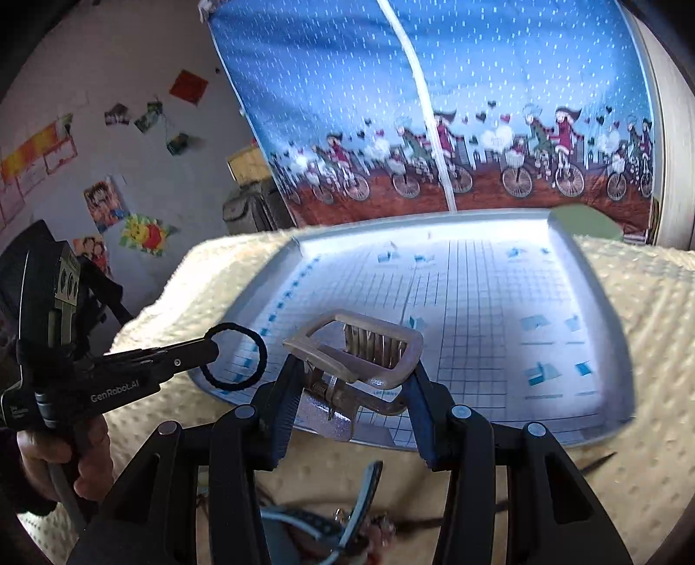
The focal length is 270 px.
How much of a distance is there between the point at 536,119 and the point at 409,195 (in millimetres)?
501

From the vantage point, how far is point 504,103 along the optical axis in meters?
0.478

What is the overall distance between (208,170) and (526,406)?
8.206 ft

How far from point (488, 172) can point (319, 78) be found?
0.626m

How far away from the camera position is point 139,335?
406 millimetres

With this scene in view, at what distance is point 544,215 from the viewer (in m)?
0.231

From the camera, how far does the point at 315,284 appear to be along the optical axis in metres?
0.309

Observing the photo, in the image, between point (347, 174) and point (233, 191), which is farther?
point (233, 191)

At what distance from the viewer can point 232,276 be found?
0.374 meters

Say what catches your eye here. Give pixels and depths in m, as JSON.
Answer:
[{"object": "blue watch strap", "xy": [361, 500], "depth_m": 0.094}]

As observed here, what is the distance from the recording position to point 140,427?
0.186 m

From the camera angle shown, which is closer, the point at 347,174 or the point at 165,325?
the point at 165,325

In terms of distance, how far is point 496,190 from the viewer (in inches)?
26.36

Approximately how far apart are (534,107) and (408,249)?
609 mm

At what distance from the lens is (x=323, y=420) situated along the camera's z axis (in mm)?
114

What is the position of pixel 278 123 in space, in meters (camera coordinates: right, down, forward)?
(-0.278, -0.665, 0.872)

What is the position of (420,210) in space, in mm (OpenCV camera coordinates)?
(246, -285, 872)

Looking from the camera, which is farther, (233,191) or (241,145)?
(241,145)
